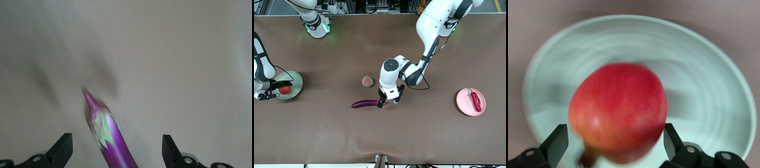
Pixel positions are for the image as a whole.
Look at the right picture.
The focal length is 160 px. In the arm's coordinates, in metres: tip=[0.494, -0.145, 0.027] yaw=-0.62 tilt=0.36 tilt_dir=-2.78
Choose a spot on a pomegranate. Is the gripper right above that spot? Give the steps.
Pomegranate: pixel (619, 111)
Where the gripper would land: (616, 126)
Gap right in the picture ≈ 0.011 m
Gap up in the picture ≈ 0.043 m
Picture right, in the arm's axes = (cos(yaw), sin(yaw)) = (cos(-0.62), sin(-0.62)) = (0.814, -0.581)
Picture up, in the arm's axes = (-sin(yaw), cos(yaw)) = (0.581, 0.814)
Move = gap right × picture right + gap up × picture up = 0.011 × (0.814, -0.581) + 0.043 × (0.581, 0.814) = (0.034, 0.029) m
New position = tip + move = (0.494, -0.145) + (0.034, 0.029) = (0.528, -0.116) m
Length of the move = √(0.034² + 0.029²) = 0.045 m
Lined up (within 0.02 m)? 0.045 ≥ 0.02, so no
